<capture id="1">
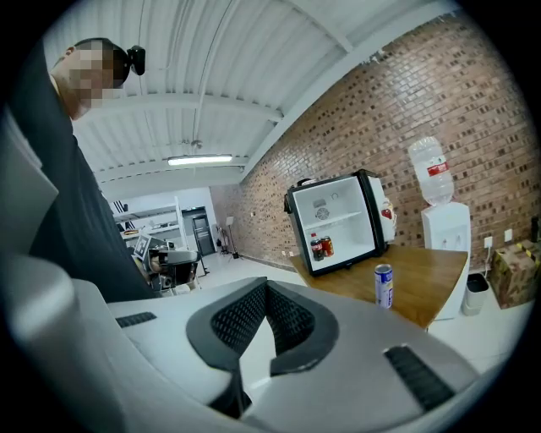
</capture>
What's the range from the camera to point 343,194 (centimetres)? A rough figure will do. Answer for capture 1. 83 centimeters
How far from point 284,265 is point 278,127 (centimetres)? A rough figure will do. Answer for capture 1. 284 centimeters
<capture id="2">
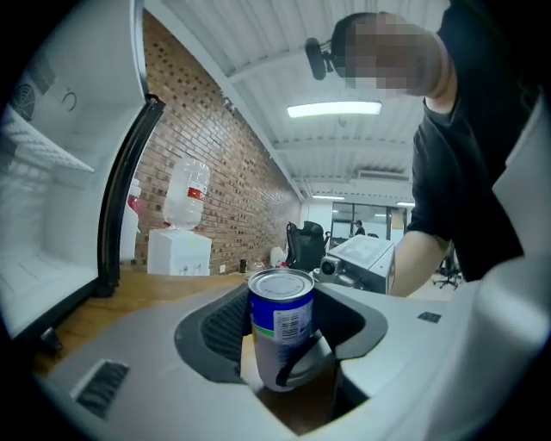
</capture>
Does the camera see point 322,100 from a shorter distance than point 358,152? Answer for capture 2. Yep
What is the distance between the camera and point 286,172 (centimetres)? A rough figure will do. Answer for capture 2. 351 centimeters
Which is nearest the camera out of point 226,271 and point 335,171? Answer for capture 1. Point 335,171
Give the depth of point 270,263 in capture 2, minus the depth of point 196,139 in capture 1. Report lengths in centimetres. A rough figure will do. 129 centimeters
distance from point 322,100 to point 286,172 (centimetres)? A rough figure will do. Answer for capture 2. 209 centimeters
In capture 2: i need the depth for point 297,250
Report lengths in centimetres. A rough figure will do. 146 centimeters
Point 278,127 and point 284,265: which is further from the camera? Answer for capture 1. Point 284,265
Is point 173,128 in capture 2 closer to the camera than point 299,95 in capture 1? Yep
